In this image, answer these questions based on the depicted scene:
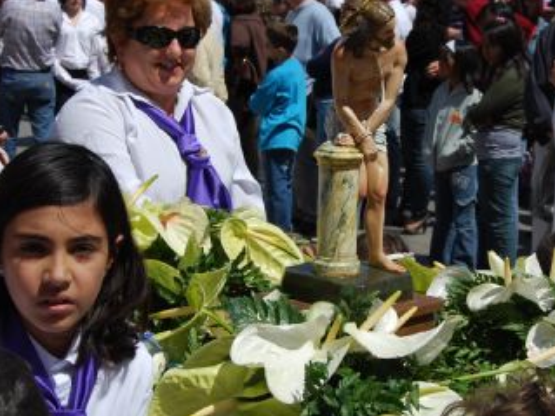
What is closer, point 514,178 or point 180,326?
point 180,326

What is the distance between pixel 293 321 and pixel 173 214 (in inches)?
21.1

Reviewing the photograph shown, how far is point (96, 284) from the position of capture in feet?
7.38

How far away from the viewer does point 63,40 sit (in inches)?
471

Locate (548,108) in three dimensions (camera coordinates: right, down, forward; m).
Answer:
(1.32, -0.48, 6.00)

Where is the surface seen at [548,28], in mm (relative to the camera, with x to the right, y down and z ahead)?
(1361, -899, 6190)

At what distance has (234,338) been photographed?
7.16 ft

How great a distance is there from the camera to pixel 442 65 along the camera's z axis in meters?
7.88

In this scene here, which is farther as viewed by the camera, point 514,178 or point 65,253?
point 514,178

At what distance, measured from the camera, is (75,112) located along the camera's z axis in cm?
322

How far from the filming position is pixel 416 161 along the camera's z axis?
9.61 meters

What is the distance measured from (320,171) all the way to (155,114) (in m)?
0.75

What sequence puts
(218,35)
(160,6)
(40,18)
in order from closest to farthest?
1. (160,6)
2. (218,35)
3. (40,18)

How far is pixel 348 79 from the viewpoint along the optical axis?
4.07 meters

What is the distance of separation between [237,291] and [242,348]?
1.97 ft

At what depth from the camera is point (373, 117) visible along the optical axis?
11.5 feet

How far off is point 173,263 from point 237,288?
153 millimetres

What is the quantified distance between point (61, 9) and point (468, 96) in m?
5.86

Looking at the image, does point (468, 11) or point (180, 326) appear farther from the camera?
point (468, 11)

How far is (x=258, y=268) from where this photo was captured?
2.78 m

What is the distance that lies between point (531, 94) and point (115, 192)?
14.0 feet

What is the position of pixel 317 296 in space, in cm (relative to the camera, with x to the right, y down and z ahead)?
(8, 19, 260)

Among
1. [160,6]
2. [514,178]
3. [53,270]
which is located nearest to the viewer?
[53,270]
